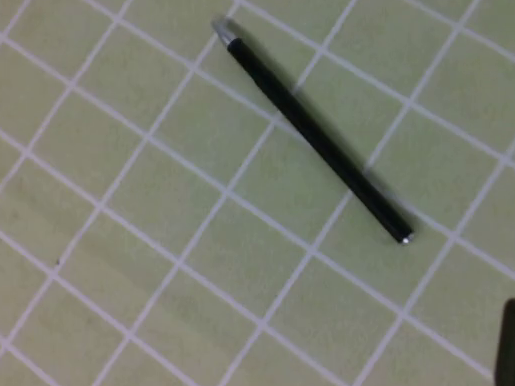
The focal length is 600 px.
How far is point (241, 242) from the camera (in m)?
0.269
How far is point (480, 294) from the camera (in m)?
0.254
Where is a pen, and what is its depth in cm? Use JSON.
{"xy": [267, 81], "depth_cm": 27.2}
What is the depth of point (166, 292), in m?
0.270
